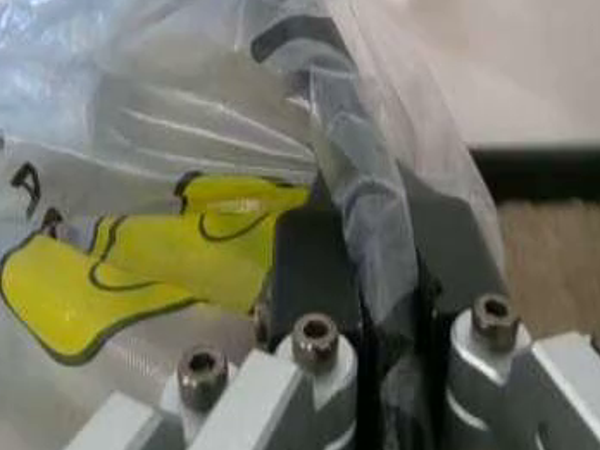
Is the separation between the spot at pixel (506,102) and the camera under 20 centimeters?
No.

Depth to the spot at pixel (593,19), please. A rough figure will do. Answer in a sentence.
I'd say 39 centimeters.

Give an estimate of the distance between the spot at pixel (533,138) and the spot at pixel (506,102). A rough figure will do. Answer in a sentence.
The distance is about 4 centimeters.

